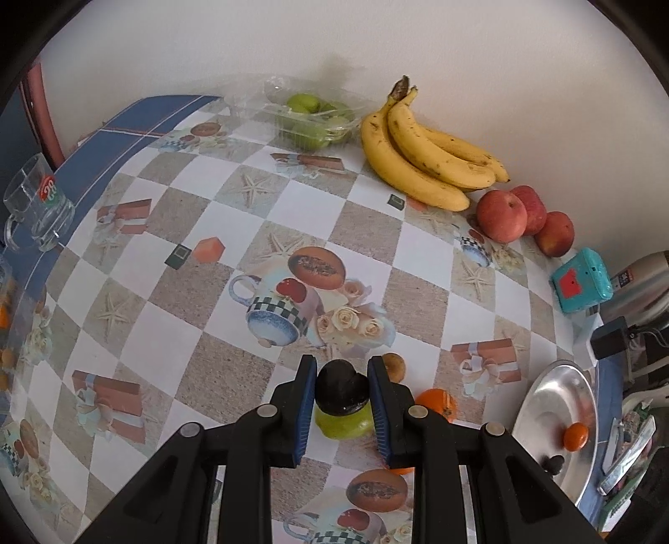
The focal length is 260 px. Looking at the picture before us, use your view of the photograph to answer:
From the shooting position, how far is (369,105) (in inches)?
12.23

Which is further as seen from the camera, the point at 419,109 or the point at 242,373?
the point at 419,109

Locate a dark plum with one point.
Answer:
[341, 387]

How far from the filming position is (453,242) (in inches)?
10.86

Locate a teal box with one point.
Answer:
[581, 280]

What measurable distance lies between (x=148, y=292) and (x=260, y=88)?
0.34 m

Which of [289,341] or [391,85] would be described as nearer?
[289,341]

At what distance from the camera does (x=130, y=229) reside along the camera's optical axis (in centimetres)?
20.5

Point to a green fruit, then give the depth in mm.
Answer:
(344,424), 152 mm

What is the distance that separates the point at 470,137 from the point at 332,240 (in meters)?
0.29

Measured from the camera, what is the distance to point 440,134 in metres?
0.27

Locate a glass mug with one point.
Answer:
(36,205)

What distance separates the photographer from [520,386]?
0.22 m

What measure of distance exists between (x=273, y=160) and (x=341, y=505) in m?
0.36

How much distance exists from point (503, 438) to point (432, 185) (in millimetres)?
283

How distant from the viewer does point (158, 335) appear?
0.18 meters

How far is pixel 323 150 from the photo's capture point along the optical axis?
0.30 m

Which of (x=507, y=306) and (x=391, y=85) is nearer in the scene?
(x=507, y=306)

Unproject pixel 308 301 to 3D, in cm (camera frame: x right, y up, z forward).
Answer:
(-2.6, -0.5, 21.6)

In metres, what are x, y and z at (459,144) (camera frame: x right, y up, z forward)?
(0.160, 0.200, 0.272)

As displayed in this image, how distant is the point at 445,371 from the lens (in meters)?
0.21
